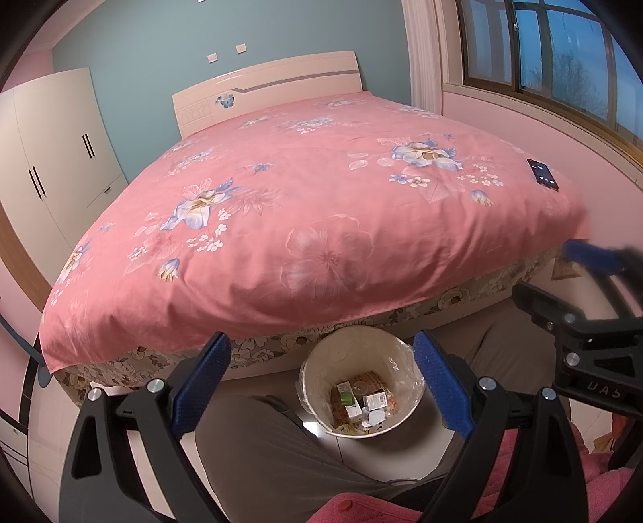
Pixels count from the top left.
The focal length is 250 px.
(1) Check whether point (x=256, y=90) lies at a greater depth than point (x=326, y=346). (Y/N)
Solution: Y
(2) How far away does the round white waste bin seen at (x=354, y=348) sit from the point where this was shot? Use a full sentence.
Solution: From where the picture was taken, the round white waste bin seen at (x=354, y=348) is about 58.5 cm away.
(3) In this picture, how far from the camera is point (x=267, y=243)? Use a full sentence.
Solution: Point (x=267, y=243) lies at roughly 39.1 cm from the camera.
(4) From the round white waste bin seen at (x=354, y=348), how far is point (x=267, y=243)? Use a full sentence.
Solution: Measured point to point, the round white waste bin seen at (x=354, y=348) and point (x=267, y=243) are 35.0 cm apart.
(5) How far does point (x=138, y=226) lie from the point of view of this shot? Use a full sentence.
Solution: The depth of point (x=138, y=226) is 55.2 cm.
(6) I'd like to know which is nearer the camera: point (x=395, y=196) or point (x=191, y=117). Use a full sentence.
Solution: Point (x=395, y=196) and point (x=191, y=117) differ in depth, and the closer of them is point (x=395, y=196).
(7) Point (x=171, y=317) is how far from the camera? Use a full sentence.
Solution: The distance from the camera to point (x=171, y=317) comes out to 36.0 cm.
